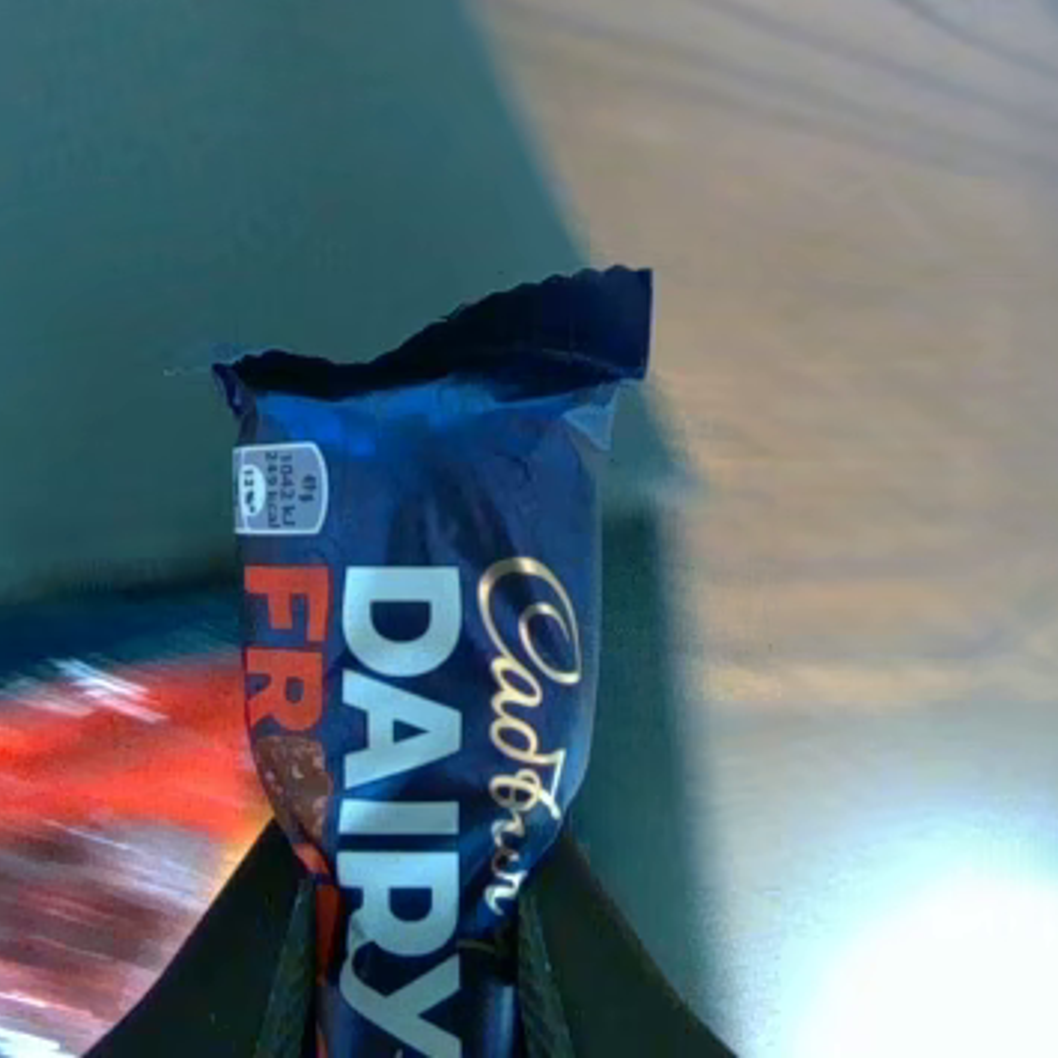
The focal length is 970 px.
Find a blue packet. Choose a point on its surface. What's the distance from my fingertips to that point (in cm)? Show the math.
Where the fingertips would meet: pixel (399, 866), depth: about 9.5 cm
Blue packet: pixel (421, 451), depth: about 7.5 cm
Forward = object depth - fingertip depth = 7.5 - 9.5 = -2.0 cm
Right of the fingertips: about 0.2 cm
Down from the fingertips: about -3.9 cm
Straight-line distance = sqrt(forward^2 + right^2 + down^2) = sqrt((-2.0)^2 + 0.2^2 + (-3.9)^2) = 4.4 cm
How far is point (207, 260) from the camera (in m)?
0.24
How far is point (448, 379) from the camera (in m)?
0.08
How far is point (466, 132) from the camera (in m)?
0.27
